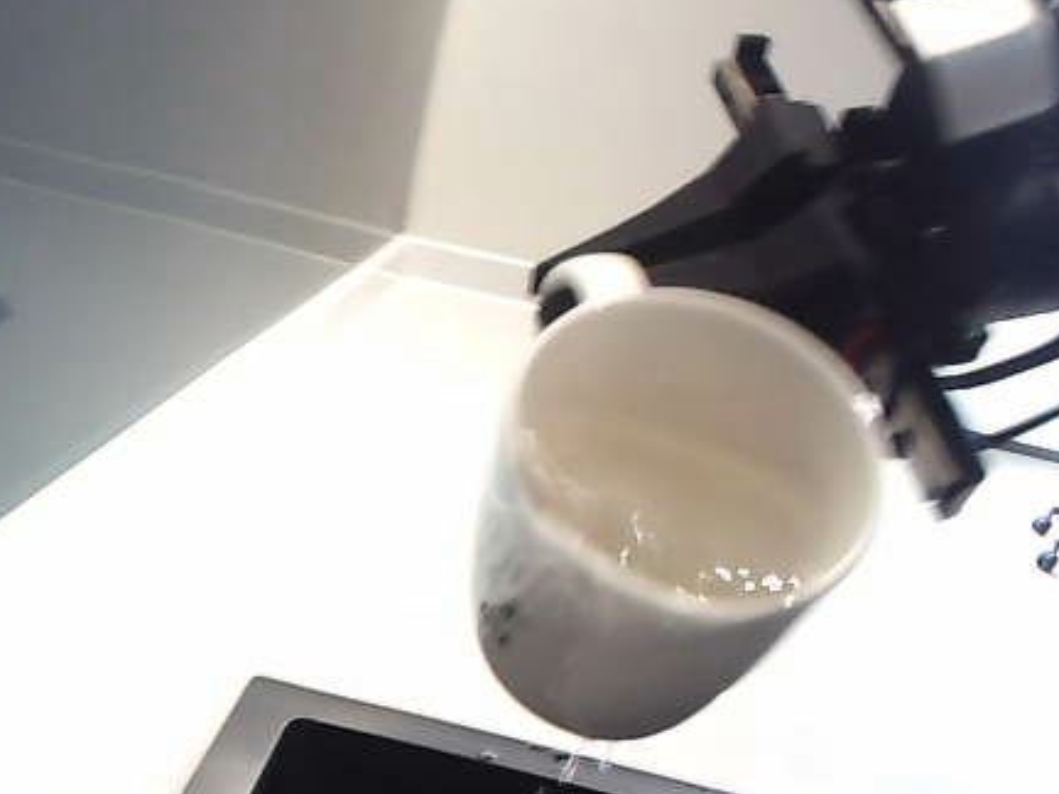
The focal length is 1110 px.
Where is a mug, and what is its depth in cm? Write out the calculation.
Pixel: (672, 515)
Opposite edges: (627, 737), (732, 296)
Size in pixels = √((732 − 627)² + (737 − 296)²) = 453 px
Real size ≈ 11.7 cm
Depth = focal length × real size / size in pixels = 1110 × 11.7 / 453 = 28.7 cm
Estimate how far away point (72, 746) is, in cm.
44.2
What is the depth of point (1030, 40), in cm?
30.1
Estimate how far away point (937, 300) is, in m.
0.324
